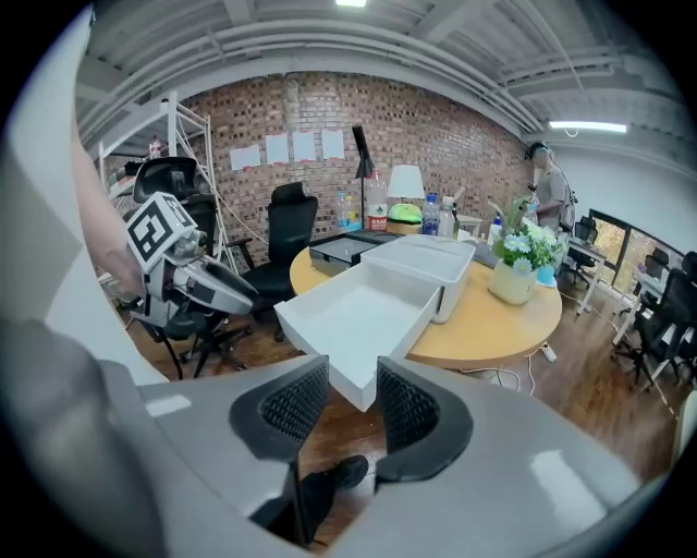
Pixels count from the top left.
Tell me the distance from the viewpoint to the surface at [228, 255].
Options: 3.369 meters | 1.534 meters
1.534 meters
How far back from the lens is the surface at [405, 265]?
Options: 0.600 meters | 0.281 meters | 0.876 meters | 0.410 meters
0.281 meters
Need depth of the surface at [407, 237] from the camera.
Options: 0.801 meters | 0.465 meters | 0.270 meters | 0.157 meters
0.465 meters
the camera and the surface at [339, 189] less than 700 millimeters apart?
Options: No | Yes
No
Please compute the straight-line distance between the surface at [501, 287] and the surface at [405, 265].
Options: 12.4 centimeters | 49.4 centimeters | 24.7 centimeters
24.7 centimeters
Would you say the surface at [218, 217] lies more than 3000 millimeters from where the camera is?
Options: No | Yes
No
